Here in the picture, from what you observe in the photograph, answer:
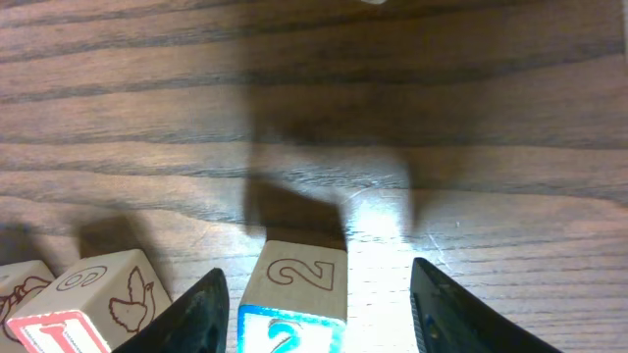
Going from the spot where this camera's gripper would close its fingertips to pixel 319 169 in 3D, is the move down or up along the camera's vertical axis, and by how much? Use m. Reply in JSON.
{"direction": "up", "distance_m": 0.037}

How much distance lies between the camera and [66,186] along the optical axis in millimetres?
113

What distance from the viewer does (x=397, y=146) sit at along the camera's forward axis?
94mm

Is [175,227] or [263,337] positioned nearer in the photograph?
[263,337]

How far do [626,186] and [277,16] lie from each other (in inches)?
4.31

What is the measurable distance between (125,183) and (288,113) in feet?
0.208

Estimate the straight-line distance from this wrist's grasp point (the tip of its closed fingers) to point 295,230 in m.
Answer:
0.022

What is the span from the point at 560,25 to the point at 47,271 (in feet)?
0.629

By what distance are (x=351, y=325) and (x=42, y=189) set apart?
125 mm

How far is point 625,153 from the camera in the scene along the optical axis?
0.286ft

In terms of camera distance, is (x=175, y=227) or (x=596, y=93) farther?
(x=175, y=227)

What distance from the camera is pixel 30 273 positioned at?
4.84 inches

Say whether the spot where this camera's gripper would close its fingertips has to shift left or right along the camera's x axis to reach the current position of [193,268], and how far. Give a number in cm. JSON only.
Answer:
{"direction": "left", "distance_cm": 4.4}

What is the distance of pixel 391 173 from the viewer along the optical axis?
0.097m

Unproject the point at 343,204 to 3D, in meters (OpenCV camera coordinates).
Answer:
(0.011, 0.009, 0.103)

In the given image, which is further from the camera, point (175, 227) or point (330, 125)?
point (175, 227)

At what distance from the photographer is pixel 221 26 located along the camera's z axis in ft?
0.283

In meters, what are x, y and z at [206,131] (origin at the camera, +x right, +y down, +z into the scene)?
(-0.032, -0.013, 0.099)

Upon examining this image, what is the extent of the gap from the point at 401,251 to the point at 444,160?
0.112 feet

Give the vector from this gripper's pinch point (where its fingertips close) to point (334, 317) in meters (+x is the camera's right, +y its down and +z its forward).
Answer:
(0.006, 0.003, -0.009)

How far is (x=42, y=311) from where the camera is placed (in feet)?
0.320

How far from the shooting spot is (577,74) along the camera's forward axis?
0.266ft

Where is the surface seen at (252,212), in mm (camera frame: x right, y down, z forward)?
(-20, 13, 108)

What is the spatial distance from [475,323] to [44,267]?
0.155 meters

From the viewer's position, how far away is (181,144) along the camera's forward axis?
0.101 meters
